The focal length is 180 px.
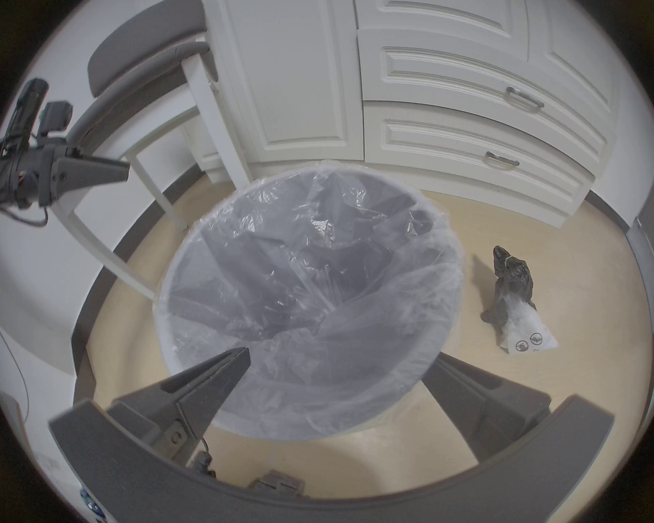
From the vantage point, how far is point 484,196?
428 mm

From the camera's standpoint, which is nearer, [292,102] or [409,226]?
[409,226]

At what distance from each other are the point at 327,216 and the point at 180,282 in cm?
15.7

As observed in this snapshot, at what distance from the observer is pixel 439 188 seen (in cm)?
48.3

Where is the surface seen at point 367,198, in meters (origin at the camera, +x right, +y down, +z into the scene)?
(0.037, -0.058, 0.155)

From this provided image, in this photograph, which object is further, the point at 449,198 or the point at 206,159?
the point at 206,159

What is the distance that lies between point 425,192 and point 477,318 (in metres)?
0.41

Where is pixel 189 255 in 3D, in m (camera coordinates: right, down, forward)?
(-0.130, -0.007, 0.140)

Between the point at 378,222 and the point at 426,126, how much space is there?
421 millimetres

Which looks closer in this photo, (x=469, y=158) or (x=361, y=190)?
(x=361, y=190)

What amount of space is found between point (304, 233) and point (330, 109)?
0.43 metres

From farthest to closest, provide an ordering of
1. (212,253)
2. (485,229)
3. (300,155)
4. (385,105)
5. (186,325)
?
(300,155), (485,229), (385,105), (212,253), (186,325)

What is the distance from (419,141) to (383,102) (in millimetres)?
140

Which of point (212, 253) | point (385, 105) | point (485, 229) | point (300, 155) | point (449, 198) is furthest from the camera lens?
point (300, 155)

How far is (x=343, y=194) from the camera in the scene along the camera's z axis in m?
0.17

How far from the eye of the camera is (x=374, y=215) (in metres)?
0.16

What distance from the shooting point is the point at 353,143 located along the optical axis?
18.10 inches

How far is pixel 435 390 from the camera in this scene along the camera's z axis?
0.212ft

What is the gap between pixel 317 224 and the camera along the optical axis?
190 mm

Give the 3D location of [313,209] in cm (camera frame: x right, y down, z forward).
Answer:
(-1.4, -5.5, 18.3)

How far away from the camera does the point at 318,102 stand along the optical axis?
14.93 inches

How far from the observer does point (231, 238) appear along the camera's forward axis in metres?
0.17

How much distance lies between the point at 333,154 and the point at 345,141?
0.06 meters
